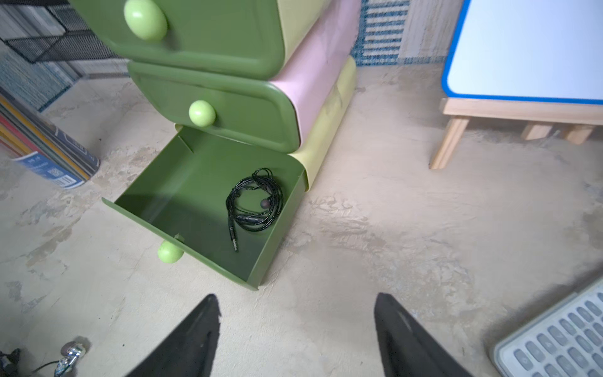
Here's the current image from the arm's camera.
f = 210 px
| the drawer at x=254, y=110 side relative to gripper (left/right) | Left |
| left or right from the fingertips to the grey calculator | Right |
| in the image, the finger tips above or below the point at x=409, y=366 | Above |
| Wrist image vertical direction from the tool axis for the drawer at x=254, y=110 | Up |
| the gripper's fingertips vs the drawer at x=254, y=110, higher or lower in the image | Lower |
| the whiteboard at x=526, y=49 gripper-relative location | Right: 20.0 centimetres, up: 10.6 centimetres, forward: 15.6 centimetres |
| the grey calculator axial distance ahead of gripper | 3.2 centimetres |
